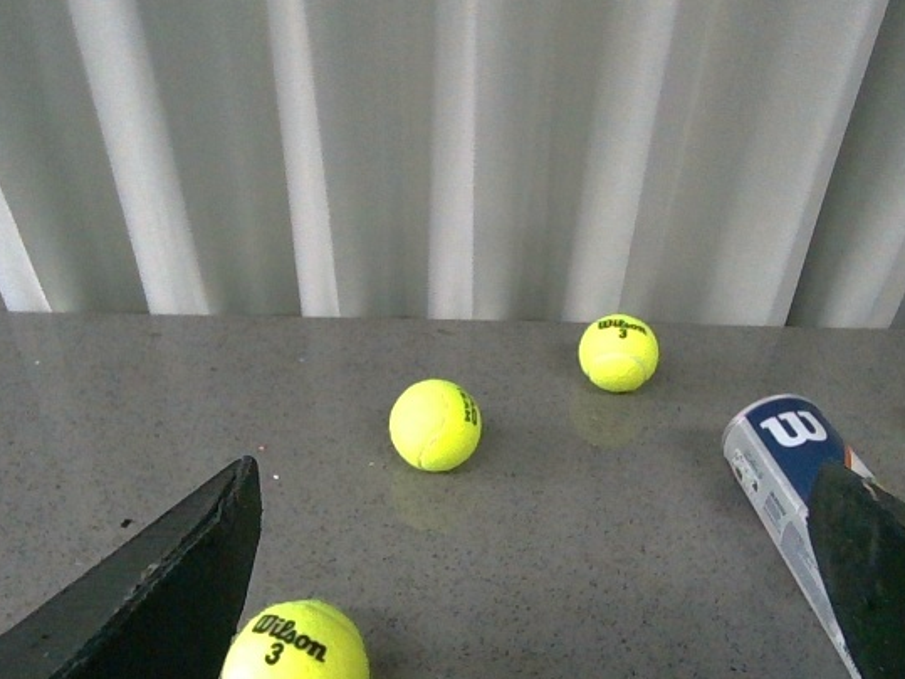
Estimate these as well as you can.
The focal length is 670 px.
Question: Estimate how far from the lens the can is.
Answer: 422 mm

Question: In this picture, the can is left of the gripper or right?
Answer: Right

